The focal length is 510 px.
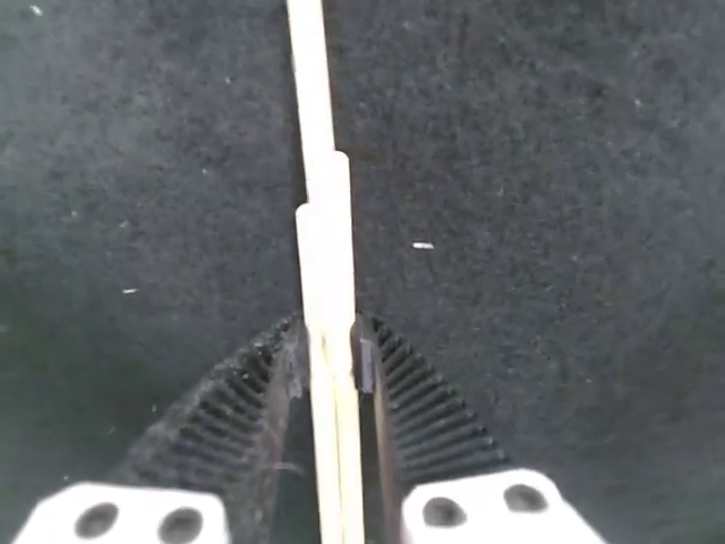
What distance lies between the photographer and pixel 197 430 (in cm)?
8.9

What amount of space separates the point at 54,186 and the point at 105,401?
0.167ft

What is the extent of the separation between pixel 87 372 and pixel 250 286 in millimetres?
44

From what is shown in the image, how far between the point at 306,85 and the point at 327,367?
6.0cm

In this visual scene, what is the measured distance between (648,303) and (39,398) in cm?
14.2

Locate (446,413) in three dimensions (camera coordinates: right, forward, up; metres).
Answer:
(0.017, 0.094, -0.027)

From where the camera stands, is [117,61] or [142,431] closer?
[117,61]

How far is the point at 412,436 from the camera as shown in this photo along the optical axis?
0.090 meters

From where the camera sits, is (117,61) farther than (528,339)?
No

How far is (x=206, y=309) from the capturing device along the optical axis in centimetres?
11.5

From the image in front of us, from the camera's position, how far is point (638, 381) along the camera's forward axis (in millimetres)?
124

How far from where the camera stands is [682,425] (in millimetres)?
129

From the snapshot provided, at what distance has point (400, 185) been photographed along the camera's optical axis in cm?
10.7

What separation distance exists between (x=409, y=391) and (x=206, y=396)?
1.49 inches

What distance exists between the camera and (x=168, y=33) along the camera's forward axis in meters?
0.096

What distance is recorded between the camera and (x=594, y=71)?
3.99 inches

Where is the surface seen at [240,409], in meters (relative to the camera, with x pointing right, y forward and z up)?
(-0.021, 0.093, -0.026)

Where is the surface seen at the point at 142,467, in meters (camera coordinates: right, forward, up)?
(-0.034, 0.082, -0.032)

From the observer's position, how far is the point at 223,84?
9.9 centimetres

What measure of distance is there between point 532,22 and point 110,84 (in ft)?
0.266
